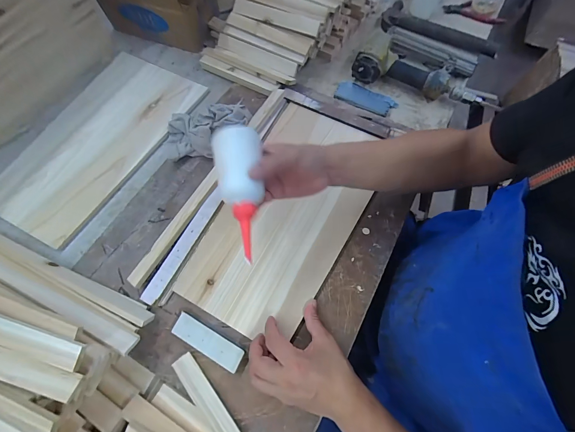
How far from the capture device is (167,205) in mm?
500

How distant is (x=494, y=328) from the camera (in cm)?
22.5

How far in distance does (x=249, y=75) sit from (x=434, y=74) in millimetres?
385

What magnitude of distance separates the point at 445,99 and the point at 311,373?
59.5 centimetres

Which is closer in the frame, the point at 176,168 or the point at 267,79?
the point at 176,168

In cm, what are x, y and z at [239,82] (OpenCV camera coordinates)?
(-10.6, -29.4, 60.9)

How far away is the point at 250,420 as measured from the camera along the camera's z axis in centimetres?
37.2

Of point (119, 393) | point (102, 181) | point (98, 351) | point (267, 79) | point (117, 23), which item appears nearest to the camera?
point (98, 351)

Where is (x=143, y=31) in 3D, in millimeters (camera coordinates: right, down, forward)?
(-338, -431, 647)

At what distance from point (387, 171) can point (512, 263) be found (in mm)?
211

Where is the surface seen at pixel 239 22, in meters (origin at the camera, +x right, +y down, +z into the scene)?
(-0.104, -0.419, 0.599)

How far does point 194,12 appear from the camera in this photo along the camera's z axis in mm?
588

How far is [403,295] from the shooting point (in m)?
0.399

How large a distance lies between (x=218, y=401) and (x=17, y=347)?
0.245 metres

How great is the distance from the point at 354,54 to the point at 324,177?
0.445m

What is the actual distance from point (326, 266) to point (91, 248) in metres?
0.399

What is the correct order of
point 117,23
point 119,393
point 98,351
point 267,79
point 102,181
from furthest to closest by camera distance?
point 117,23, point 267,79, point 102,181, point 119,393, point 98,351

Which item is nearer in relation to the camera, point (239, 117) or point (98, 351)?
point (98, 351)

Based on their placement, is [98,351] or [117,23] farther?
[117,23]

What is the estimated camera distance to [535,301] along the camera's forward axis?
0.721 ft

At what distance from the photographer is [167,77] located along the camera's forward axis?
61.4cm

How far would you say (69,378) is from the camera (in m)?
0.306

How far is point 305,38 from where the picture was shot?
0.570m
